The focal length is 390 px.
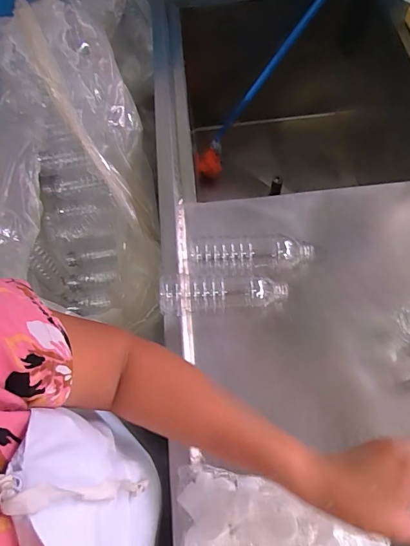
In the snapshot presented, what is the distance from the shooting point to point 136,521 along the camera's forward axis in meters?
0.356

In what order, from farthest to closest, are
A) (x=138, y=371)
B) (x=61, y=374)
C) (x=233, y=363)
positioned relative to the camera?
(x=233, y=363), (x=138, y=371), (x=61, y=374)

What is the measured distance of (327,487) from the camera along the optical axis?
325mm

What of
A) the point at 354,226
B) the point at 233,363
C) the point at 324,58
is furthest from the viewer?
the point at 324,58

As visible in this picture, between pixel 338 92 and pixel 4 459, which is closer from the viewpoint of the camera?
pixel 4 459

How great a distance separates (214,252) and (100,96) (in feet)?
1.316

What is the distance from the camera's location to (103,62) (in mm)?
717

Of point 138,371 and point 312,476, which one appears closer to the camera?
point 312,476

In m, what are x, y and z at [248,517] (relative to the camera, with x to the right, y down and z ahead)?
(0.044, 0.249, 0.396)

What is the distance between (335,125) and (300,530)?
1060 mm

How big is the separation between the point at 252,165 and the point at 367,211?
0.653 metres

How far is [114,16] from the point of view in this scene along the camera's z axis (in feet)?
3.475

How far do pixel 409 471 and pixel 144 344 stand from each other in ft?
0.830

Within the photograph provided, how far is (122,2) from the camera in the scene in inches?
42.08

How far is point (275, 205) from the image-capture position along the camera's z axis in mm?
615

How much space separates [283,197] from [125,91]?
367 millimetres

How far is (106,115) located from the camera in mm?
712

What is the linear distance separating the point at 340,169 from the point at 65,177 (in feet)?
2.641

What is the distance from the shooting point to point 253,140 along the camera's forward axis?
116.4cm

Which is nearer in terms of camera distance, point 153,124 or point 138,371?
point 138,371

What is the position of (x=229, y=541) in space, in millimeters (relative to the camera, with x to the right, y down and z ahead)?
(24, 272, 394)

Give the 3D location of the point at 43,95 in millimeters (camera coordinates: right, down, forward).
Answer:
(-297, -326, 717)

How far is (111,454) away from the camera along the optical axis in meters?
0.316
